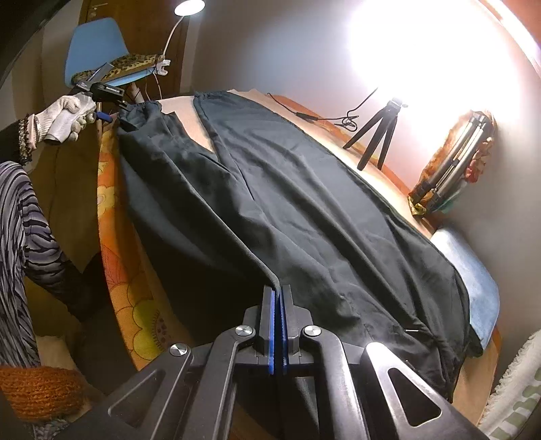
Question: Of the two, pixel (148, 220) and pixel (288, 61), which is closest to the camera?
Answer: Pixel (148, 220) is nearer the lens.

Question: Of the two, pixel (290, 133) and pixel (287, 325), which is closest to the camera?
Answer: Pixel (287, 325) is nearer the lens.

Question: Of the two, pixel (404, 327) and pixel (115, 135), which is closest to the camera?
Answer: Pixel (404, 327) is nearer the lens.

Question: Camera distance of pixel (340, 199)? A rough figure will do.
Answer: That's 32 cm.

